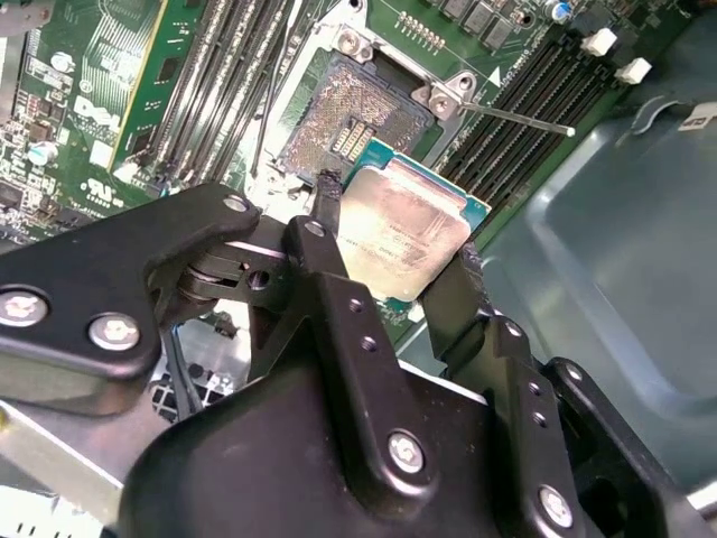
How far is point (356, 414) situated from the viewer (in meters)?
0.063

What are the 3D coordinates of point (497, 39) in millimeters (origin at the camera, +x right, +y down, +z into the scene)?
(56, -90, 175)

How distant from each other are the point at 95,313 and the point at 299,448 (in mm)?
34

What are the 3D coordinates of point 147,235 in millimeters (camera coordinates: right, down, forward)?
(-38, -6, 80)

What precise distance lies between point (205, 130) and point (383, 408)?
17.0cm

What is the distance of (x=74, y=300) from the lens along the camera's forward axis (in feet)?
0.201

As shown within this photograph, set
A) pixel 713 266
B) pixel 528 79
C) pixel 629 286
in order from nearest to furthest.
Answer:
pixel 713 266 < pixel 629 286 < pixel 528 79

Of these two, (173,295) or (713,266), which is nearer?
(173,295)

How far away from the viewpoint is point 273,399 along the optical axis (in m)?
0.066

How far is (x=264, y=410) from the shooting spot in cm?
6.4

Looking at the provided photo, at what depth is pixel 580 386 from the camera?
4.26 inches

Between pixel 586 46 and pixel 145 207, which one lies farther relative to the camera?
pixel 586 46

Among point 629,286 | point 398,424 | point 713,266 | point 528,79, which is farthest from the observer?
point 528,79

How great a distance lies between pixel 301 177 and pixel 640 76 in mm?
146

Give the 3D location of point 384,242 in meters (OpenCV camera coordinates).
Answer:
(0.009, -0.008, 0.144)

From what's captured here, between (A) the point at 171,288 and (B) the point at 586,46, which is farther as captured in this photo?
(B) the point at 586,46

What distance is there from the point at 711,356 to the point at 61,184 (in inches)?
10.57

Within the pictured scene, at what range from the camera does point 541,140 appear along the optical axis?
8.04 inches

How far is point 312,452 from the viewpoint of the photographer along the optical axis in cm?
6.2

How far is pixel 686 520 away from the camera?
3.21 inches

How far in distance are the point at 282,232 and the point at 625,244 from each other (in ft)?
0.424

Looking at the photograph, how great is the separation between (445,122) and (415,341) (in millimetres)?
126

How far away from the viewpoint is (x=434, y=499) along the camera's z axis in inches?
2.56
